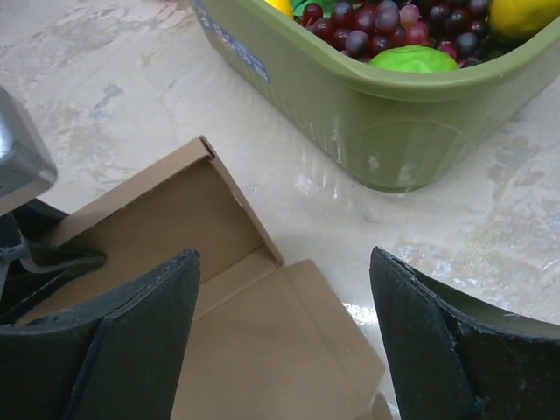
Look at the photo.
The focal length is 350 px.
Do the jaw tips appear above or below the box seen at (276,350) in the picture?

The jaw tips appear above the box seen at (276,350) in the picture.

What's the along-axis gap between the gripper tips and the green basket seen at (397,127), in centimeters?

9.4 centimeters along the approach axis.

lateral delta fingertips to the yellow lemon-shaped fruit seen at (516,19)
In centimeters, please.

Looks like 18.7 centimeters right.

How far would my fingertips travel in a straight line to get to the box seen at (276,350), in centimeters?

15.5 centimeters.

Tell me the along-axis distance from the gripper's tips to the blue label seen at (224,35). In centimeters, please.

Looks like 25.6 centimeters.

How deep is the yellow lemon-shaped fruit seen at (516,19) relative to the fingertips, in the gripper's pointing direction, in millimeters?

216 millimeters or so.

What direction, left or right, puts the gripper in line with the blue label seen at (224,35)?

Left, that's it.

